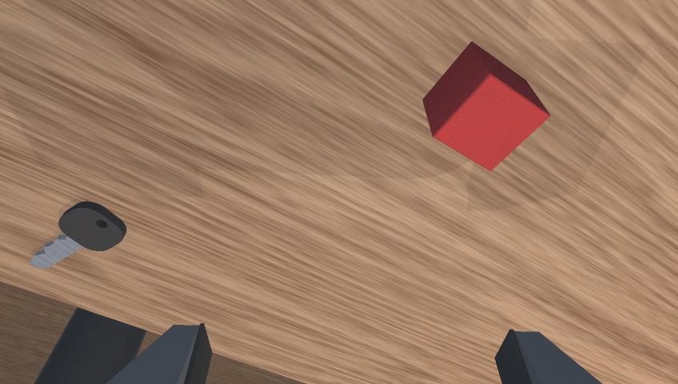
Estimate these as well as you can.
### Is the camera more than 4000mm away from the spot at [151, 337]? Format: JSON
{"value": false}

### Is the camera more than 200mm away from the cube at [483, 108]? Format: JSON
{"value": false}

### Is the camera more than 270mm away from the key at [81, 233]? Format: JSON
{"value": false}

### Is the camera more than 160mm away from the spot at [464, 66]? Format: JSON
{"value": false}

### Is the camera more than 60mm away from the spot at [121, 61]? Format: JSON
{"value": true}

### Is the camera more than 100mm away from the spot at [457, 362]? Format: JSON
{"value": true}

